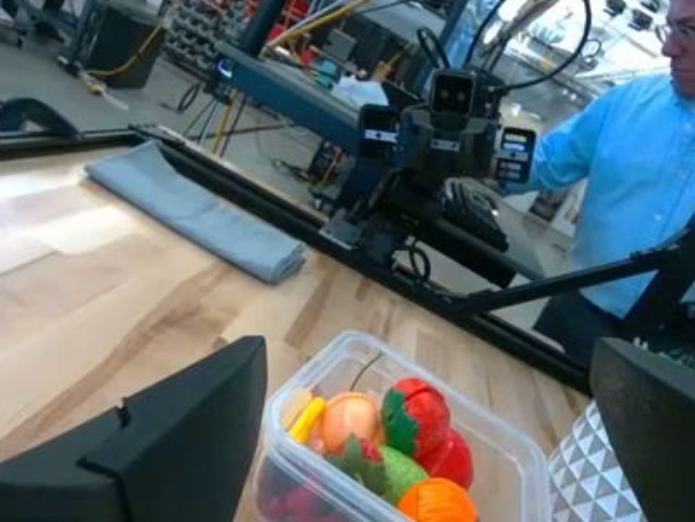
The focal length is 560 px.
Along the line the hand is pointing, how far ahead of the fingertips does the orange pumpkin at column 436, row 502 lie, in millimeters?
Approximately 144 mm

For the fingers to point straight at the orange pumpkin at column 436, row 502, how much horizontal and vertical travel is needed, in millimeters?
Right by 19 mm, down by 170 mm

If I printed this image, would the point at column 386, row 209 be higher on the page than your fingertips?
Yes

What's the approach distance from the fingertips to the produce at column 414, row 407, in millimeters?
Approximately 203 mm

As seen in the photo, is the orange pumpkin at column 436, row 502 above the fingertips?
No

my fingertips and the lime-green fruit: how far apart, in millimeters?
Approximately 239 mm

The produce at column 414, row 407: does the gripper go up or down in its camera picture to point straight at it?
Down

